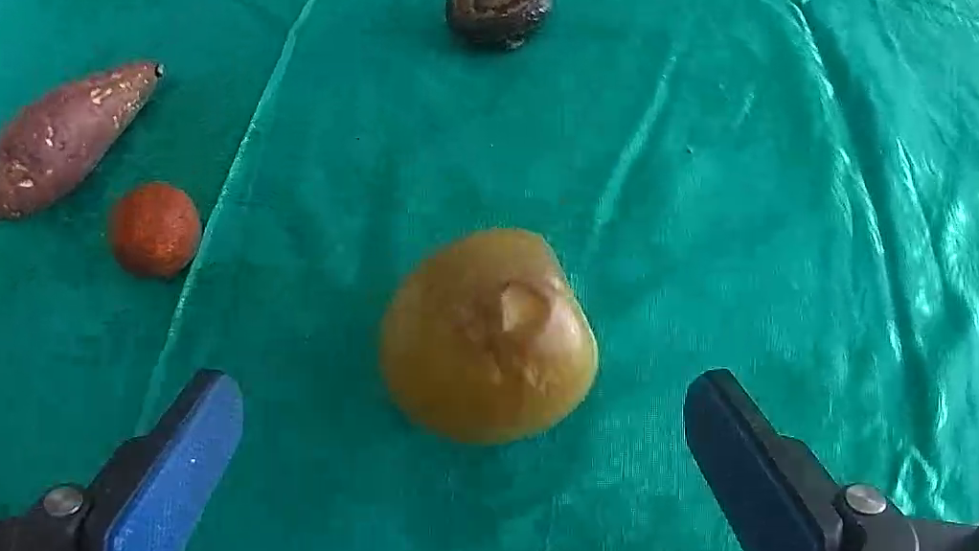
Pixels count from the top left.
Which is narrower in reality: the yellow-green fruit at x=490, y=355 or the red-brown fruit at x=155, y=225?
[1] the yellow-green fruit [2] the red-brown fruit
[2]
The yellow-green fruit at x=490, y=355 stays where it is. Does the sweet potato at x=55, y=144 need to move up or down in the image to get there?
[1] down [2] up
[1]
is the yellow-green fruit at x=490, y=355 farther from the camera than the sweet potato or closer? select one please
[1] closer [2] farther
[1]
Considering only the vertical axis of the image, is the yellow-green fruit at x=490, y=355 down or up from the red-brown fruit at x=155, y=225?
[1] up [2] down
[2]
Judging by the photo, is the sweet potato more to the left or more to the right than the yellow-green fruit at x=490, y=355?
[1] right [2] left
[2]
Is the red-brown fruit at x=155, y=225 on the right-hand or left-hand side of the yellow-green fruit at x=490, y=355 in this picture?
[1] right [2] left
[2]
